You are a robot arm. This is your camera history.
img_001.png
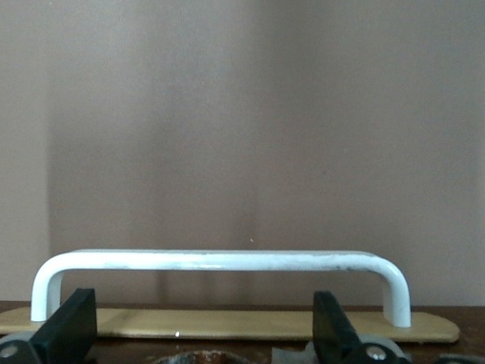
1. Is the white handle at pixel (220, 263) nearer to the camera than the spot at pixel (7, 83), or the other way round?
The white handle at pixel (220, 263)
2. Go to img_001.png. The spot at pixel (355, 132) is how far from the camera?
29.6cm
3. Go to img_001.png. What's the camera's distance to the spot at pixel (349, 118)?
29.5cm
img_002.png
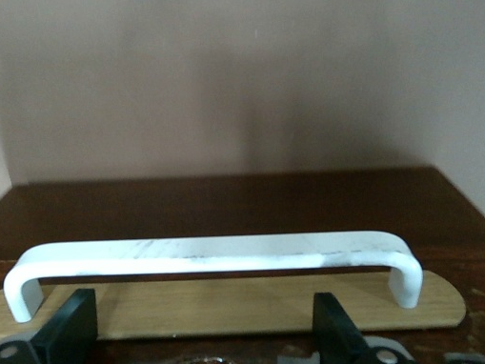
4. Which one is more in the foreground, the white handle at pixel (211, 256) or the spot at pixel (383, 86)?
The white handle at pixel (211, 256)
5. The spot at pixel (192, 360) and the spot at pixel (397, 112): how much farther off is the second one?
13.3cm
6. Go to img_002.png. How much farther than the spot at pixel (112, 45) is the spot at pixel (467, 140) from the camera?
5.0cm
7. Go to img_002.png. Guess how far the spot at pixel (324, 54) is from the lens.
24.9cm
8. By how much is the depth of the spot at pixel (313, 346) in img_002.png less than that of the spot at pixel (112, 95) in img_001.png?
14.1cm
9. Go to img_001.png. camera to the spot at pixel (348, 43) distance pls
29.1cm
